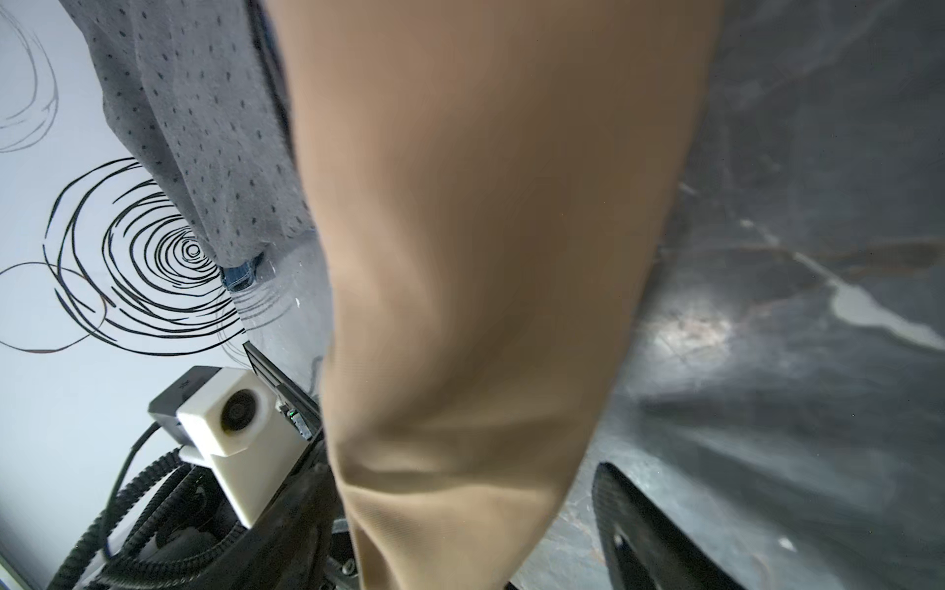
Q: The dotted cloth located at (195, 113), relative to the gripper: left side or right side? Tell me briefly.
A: Hmm, left.
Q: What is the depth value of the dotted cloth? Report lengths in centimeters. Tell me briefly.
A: Around 23.5 centimeters.
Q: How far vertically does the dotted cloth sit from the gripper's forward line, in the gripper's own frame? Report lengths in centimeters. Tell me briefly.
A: Nudge it 9.0 centimeters up.
